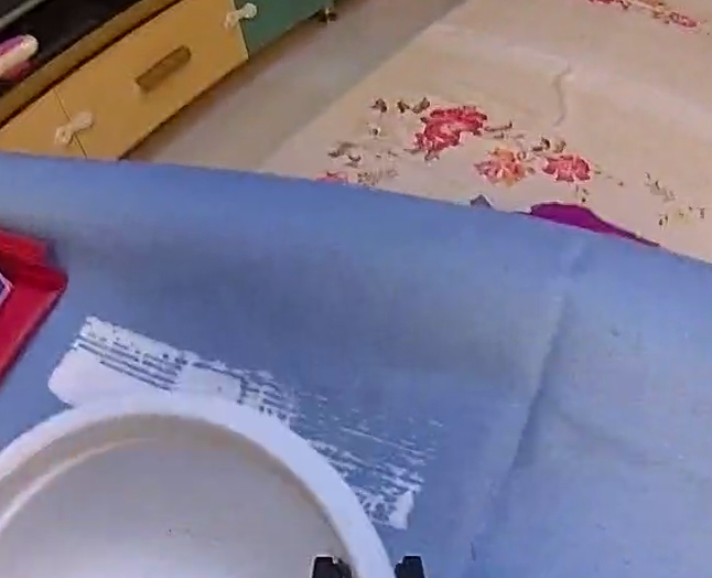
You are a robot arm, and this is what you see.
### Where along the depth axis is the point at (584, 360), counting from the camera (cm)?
15.0 cm from the camera.

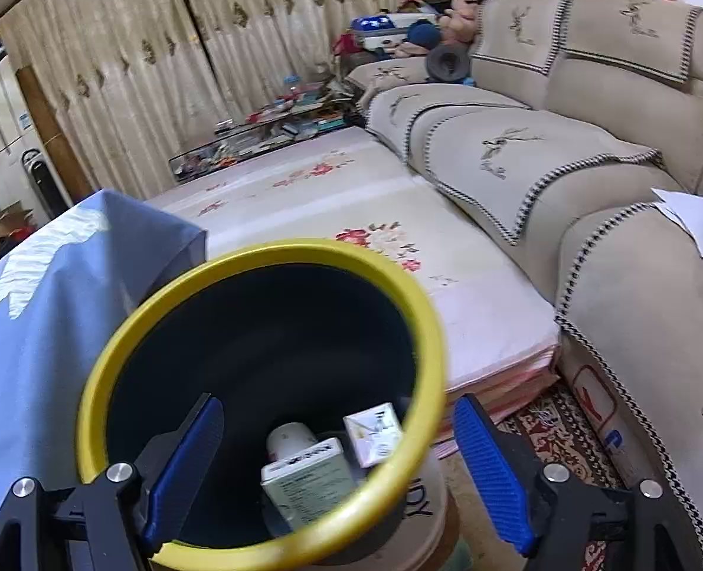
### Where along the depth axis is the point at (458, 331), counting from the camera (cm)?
76.5 cm from the camera.

